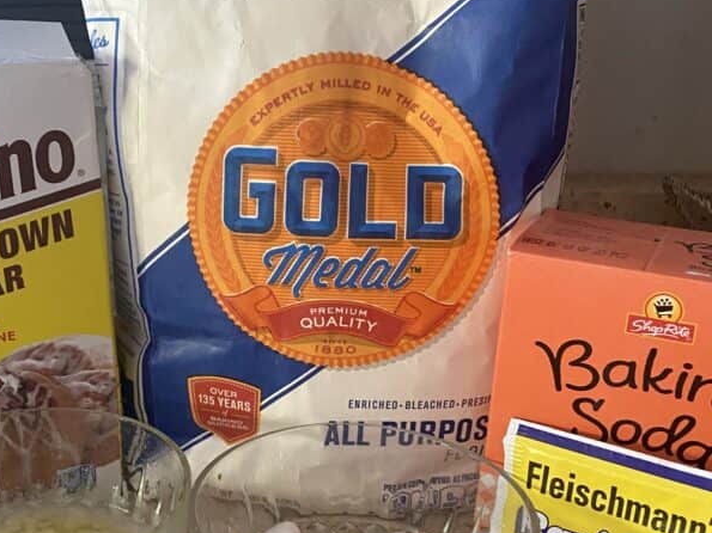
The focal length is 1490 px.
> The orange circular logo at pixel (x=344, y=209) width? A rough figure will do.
0.09m.
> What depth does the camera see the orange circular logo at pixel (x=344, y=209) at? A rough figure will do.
0.44m.
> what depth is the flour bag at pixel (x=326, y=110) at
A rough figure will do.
0.43m.
